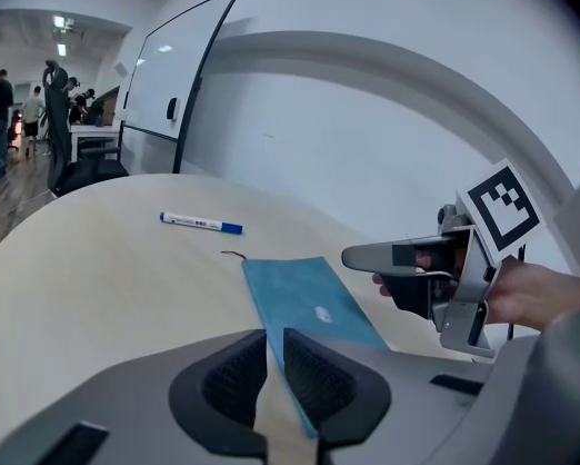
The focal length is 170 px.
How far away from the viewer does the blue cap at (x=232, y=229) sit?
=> ~12 inches
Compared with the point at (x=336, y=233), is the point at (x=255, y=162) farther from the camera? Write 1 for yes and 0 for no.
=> 1
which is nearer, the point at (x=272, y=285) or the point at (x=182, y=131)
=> the point at (x=272, y=285)
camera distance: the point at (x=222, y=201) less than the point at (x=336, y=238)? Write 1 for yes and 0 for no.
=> 1
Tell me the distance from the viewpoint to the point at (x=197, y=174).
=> ~44 inches
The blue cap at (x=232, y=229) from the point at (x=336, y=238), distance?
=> ~13 inches
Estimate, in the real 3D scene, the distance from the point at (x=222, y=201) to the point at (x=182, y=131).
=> ~24 inches
